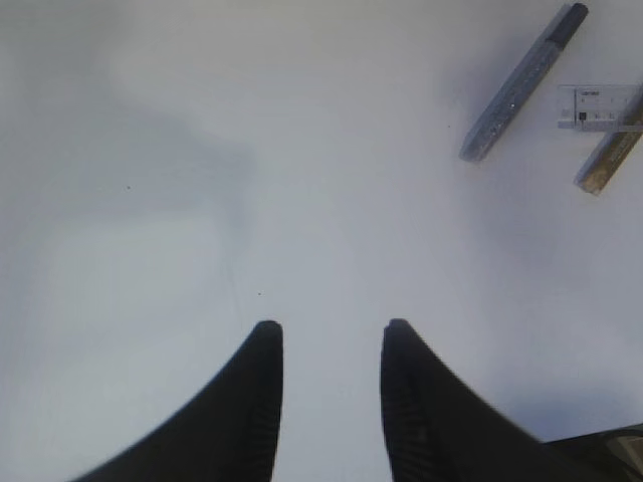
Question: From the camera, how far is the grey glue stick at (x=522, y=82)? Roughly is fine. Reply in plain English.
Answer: The z-distance from the camera to the grey glue stick at (x=522, y=82) is 34cm.

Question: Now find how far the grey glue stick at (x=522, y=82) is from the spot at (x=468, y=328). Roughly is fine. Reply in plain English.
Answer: Measured point to point, the spot at (x=468, y=328) and the grey glue stick at (x=522, y=82) are 17cm apart.

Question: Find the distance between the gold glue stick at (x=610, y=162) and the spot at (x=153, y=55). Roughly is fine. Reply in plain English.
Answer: The gold glue stick at (x=610, y=162) and the spot at (x=153, y=55) sit about 32cm from each other.

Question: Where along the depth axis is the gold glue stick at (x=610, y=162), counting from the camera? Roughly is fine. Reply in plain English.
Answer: The camera is separated from the gold glue stick at (x=610, y=162) by 34cm.

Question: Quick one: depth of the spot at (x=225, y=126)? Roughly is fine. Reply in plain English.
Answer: The range from the camera to the spot at (x=225, y=126) is 34cm.

